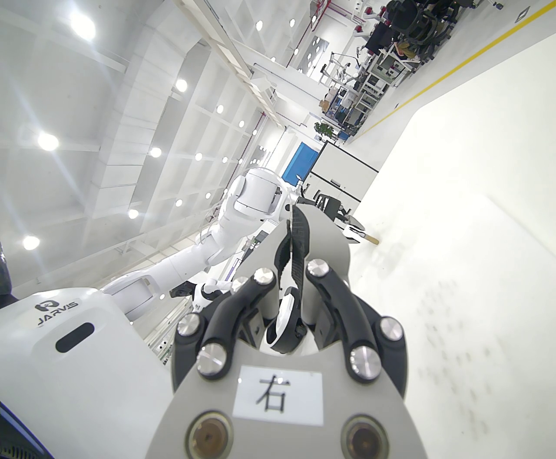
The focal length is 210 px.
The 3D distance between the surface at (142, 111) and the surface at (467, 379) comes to 479 cm.
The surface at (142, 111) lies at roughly 355 cm from the camera.
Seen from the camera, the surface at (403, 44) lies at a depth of 396 cm.
